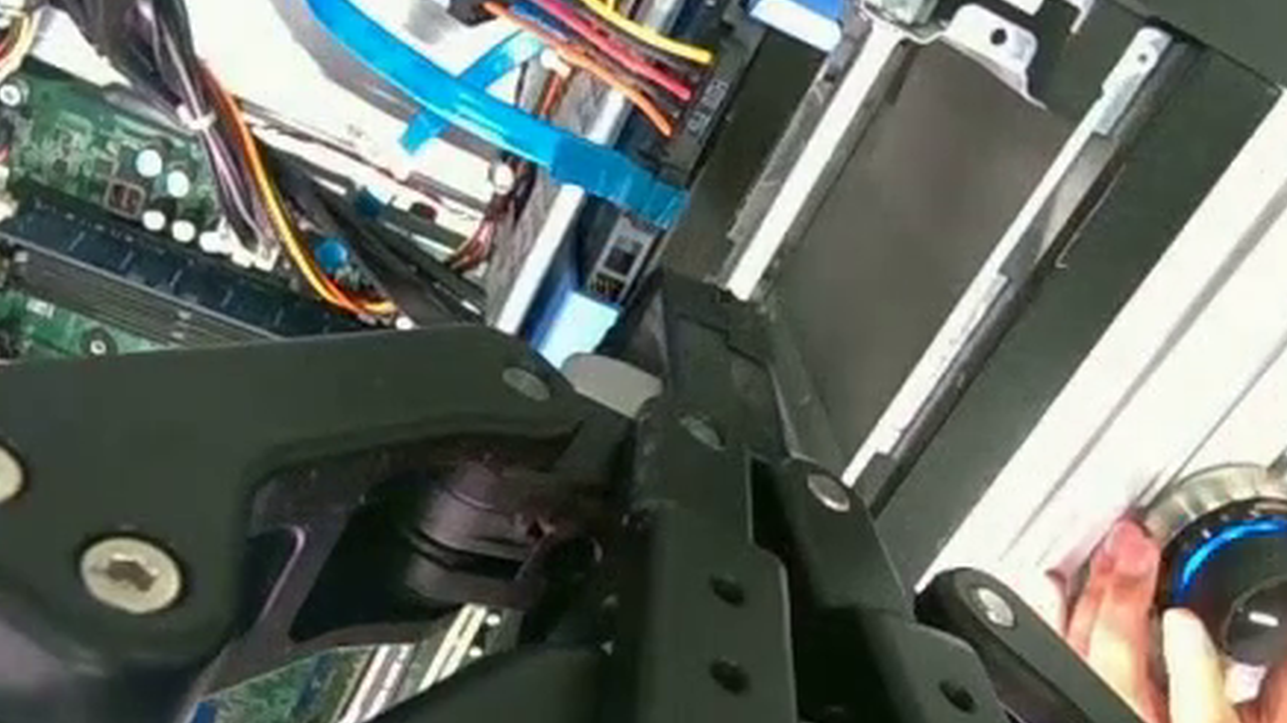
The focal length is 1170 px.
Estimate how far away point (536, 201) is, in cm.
27.3
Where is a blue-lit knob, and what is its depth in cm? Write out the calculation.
Pixel: (1238, 568)
Opposite edges: (1208, 467), (1267, 667)
Size in the image = √((1267 - 1208)² + (667 - 467)²) = 209 px
True size ≈ 7.9 cm
Depth = focal length · true size / size in the image = 1170 · 7.9 / 209 = 44.2 cm
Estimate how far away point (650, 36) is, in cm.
21.2
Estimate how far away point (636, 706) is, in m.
0.07
